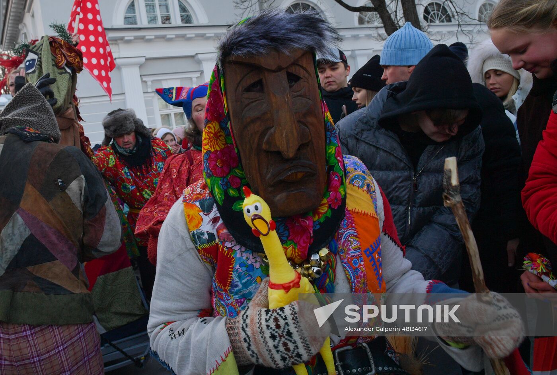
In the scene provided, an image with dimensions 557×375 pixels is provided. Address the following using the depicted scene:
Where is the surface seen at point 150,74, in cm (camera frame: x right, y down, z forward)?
(-395, -349, 1416)

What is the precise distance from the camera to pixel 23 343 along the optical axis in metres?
2.09

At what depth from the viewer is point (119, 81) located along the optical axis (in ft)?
45.2

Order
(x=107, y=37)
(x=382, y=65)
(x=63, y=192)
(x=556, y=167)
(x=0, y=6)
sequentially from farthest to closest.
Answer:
(x=0, y=6) > (x=107, y=37) > (x=382, y=65) > (x=63, y=192) > (x=556, y=167)

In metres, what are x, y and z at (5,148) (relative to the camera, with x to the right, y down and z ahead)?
(-1.29, -0.19, 2.18)

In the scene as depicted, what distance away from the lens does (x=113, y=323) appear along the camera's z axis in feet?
10.8

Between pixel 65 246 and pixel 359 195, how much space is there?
148cm

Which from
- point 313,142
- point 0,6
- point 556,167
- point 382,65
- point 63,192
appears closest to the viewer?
point 313,142

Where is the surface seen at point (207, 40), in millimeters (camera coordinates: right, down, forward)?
(-2301, -4736, 14836)

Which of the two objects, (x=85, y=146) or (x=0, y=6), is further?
(x=0, y=6)

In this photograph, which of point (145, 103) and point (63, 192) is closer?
point (63, 192)

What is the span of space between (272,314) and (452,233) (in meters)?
1.47

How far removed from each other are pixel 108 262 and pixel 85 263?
0.15m

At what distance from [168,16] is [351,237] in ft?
49.9

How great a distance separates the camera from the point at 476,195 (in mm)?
2420

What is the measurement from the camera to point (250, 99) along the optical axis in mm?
1295

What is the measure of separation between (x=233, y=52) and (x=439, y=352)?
2.78 meters

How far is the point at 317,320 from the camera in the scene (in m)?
1.20

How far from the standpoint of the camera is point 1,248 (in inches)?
82.2

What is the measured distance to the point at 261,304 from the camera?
4.08 ft

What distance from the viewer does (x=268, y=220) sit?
1177mm

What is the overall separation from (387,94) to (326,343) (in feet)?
5.24

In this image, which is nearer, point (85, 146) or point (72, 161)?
point (72, 161)
